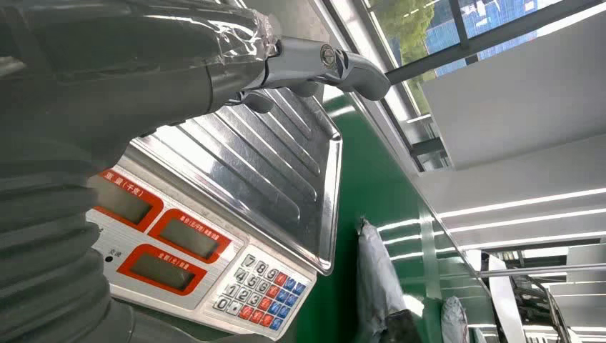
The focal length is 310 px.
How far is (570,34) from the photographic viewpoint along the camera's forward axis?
2.214 metres

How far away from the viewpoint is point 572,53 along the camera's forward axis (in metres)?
2.288

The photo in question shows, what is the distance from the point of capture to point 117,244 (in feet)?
0.720

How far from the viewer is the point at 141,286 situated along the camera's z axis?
23.2 cm

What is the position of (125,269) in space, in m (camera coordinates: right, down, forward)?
(-0.131, 0.071, 0.226)

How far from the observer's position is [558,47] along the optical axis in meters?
2.281

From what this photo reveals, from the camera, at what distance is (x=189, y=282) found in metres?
0.259

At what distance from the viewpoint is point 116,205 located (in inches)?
8.36

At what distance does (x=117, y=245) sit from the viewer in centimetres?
21.9

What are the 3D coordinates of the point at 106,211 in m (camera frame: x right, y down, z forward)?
(-0.134, 0.026, 0.210)

